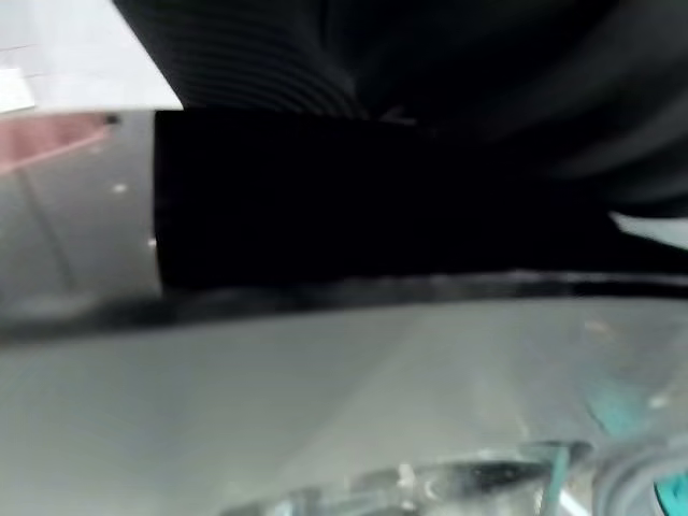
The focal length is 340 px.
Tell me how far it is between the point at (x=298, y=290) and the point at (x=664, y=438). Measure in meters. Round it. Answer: That's roughly 0.08m.
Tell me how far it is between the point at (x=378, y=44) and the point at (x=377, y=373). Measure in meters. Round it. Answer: That's roughly 0.06m.
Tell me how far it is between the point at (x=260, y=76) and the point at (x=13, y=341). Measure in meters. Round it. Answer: That's roughly 0.08m.
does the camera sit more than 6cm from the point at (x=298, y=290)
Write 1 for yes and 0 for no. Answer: 0
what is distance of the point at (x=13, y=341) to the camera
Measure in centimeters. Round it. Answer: Approximately 3cm.
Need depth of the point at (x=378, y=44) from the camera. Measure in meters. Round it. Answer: 0.07m from the camera.
